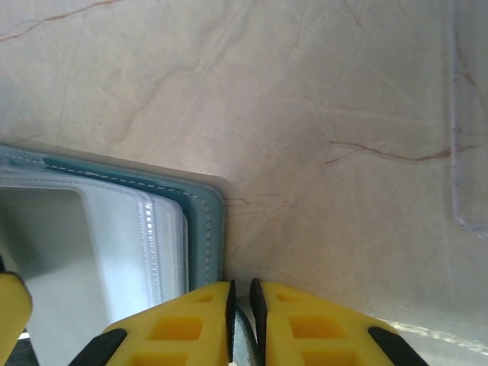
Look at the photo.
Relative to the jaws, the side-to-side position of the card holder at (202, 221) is 1.2 cm to the left.
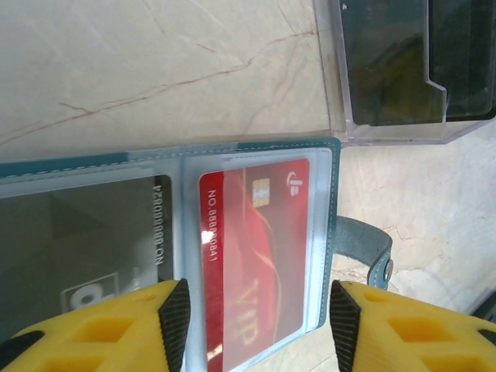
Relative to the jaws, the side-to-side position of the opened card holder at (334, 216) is 3.7 cm to the right.
